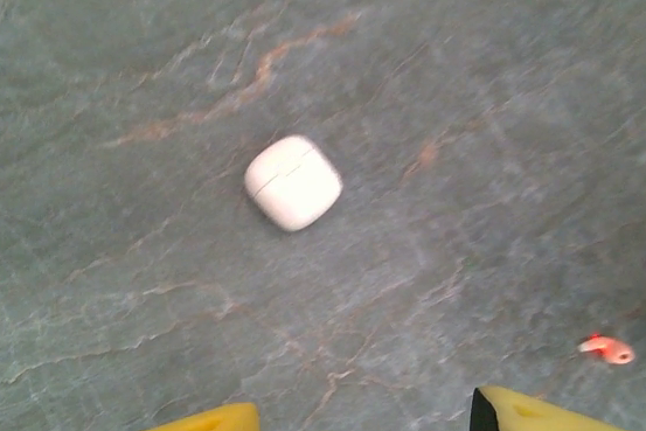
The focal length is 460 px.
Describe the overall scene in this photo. A dark grey-green, stone-look surface with pale and rusty veins fills the view. A small, rounded whitish case lies on it above the centre, and a small orange-red item sits near the right edge. Two yellow gripper fingertips poke in at the bottom.
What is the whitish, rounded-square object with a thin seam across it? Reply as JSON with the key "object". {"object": "small closed case, like an earbud charging case"}
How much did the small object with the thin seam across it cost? The photo can't tell us that.
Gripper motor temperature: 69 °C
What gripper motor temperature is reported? 69 °C
In the real world, how wide is the closed white charging case seen at <294, 183>? 4.5 cm
